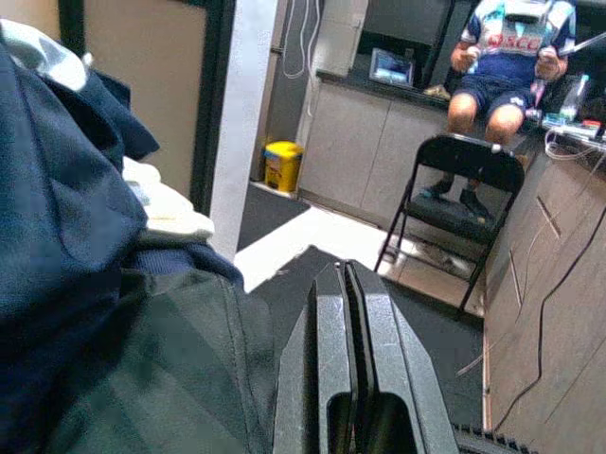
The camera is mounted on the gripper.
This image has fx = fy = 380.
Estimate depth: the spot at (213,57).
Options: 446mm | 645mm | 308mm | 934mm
934mm
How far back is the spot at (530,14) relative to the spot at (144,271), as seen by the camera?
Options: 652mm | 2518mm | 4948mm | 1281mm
1281mm
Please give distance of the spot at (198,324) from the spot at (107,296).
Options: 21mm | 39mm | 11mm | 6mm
39mm
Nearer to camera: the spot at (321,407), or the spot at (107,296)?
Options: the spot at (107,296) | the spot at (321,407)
the spot at (321,407)
